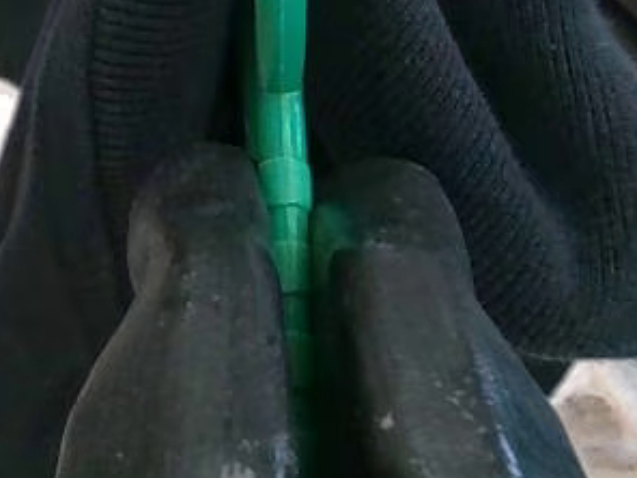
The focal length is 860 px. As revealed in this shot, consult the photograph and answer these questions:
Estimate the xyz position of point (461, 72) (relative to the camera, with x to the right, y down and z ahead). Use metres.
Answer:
(0.017, -0.020, 0.108)

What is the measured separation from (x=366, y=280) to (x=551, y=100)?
0.161 ft

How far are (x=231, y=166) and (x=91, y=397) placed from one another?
38mm

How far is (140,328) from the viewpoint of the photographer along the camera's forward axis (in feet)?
0.216

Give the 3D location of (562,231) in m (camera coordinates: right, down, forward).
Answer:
(0.030, -0.001, 0.113)

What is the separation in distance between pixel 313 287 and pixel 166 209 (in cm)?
1.7

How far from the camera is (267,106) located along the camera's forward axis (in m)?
0.100

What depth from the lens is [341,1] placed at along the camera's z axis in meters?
0.101

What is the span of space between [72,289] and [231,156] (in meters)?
0.033

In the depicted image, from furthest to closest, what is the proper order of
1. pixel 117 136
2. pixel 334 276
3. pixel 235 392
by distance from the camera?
pixel 117 136 → pixel 334 276 → pixel 235 392

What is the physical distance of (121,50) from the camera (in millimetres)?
99

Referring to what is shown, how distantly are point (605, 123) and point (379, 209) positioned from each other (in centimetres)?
3.7

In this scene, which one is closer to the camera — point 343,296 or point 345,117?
point 343,296

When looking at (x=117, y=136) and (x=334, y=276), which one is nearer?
(x=334, y=276)

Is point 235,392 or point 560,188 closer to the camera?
point 235,392

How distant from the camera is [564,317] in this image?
4.46 inches

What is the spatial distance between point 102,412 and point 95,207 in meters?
0.051

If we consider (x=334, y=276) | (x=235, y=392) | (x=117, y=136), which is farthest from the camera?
(x=117, y=136)

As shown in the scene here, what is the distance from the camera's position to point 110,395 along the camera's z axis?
0.202 feet

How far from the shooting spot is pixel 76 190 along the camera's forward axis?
0.107 meters

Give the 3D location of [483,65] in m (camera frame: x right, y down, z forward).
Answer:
(0.021, -0.022, 0.113)

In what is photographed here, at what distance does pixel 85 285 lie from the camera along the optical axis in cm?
11.3

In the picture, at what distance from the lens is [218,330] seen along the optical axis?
0.064 meters
